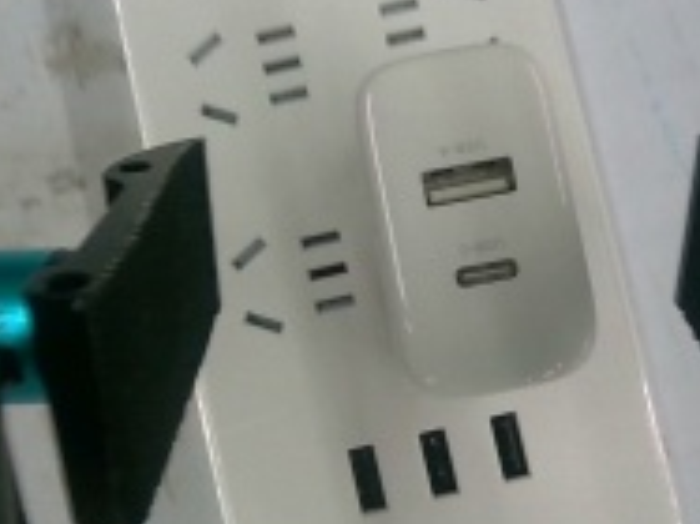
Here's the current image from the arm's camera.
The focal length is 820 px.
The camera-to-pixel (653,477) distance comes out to 153 millimetres.
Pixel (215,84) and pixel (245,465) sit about 75 millimetres from each other.
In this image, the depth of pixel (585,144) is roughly 158 millimetres.
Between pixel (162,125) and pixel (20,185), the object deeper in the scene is pixel (20,185).
